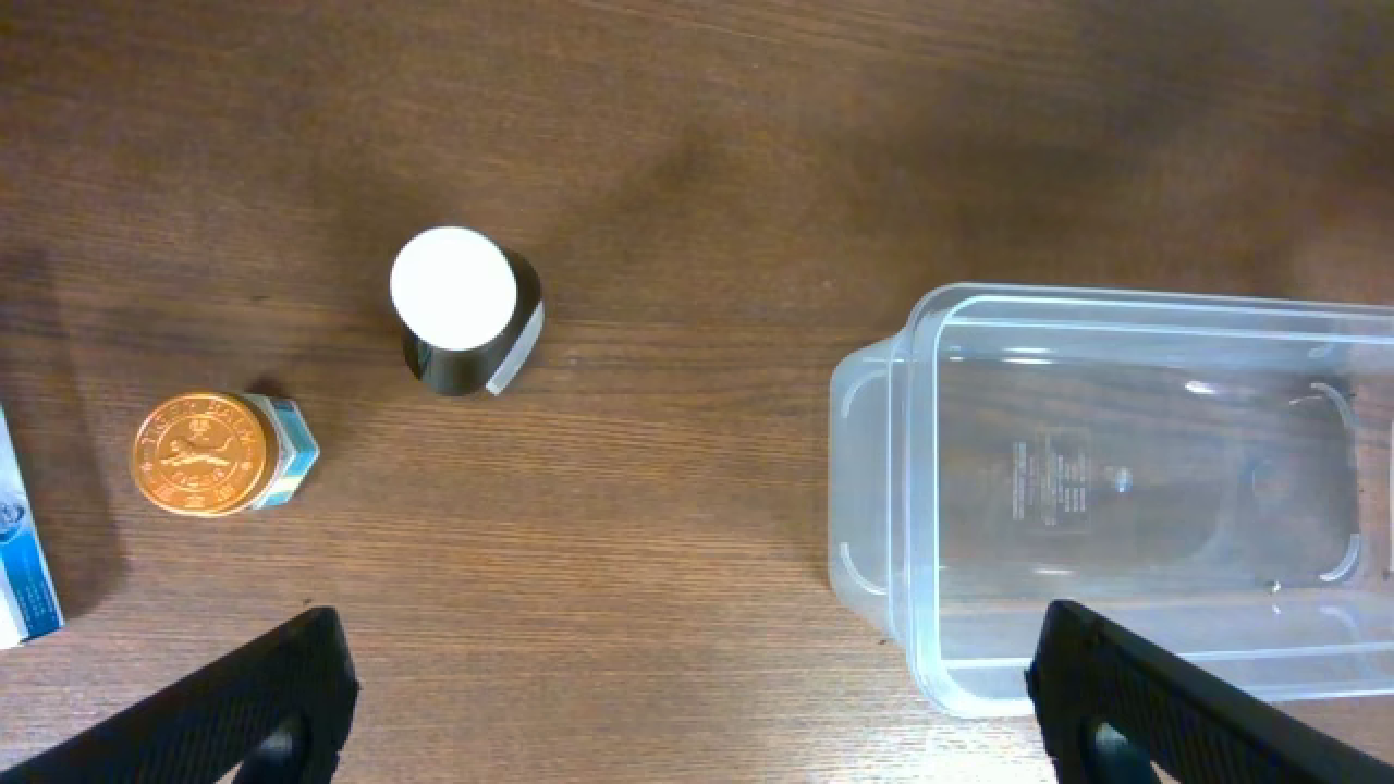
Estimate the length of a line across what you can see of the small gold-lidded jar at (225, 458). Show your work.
Physical size: about 3.8 cm
Edge pixels: (225, 393), (225, 515)
Apparent size = 515 - 393 = 122 px
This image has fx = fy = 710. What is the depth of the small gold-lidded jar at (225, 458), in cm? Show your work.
Depth = focal length * physical size / apparent size = 710 * 3.8 / 122 = 22.1 cm
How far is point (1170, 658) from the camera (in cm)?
7.5
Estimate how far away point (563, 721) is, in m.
0.28
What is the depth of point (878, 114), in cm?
32.8
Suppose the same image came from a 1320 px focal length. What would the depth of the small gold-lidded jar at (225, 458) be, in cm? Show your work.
Depth = focal length * physical size / apparent size = 1320 * 3.8 / 122 = 41.1 cm
